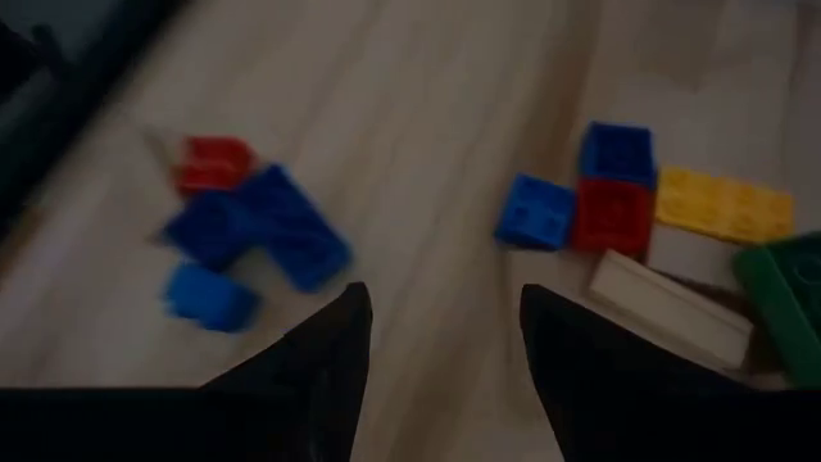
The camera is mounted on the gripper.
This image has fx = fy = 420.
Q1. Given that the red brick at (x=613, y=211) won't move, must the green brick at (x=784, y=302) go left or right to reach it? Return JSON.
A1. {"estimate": "left"}

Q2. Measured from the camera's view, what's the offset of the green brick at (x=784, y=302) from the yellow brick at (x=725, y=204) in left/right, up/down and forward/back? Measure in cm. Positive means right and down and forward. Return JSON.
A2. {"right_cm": 0.1, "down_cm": 4.4, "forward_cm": -3.2}

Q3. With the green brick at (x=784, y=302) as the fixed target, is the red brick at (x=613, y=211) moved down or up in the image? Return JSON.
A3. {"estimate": "down"}

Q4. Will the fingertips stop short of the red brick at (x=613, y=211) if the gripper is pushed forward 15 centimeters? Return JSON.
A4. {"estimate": false}

